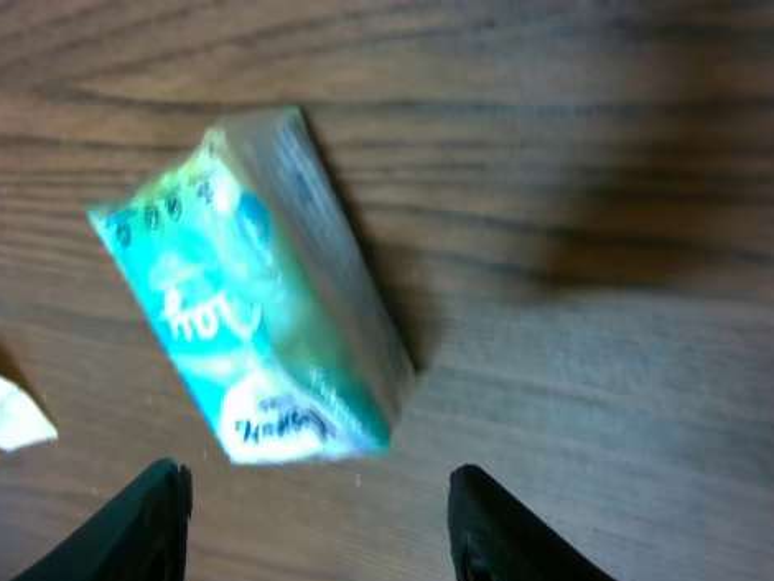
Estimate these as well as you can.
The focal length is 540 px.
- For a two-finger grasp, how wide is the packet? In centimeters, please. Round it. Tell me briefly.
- 5cm
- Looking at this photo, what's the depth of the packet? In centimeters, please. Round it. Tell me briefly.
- Maybe 10cm.
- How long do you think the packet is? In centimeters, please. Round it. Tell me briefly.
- close to 7cm
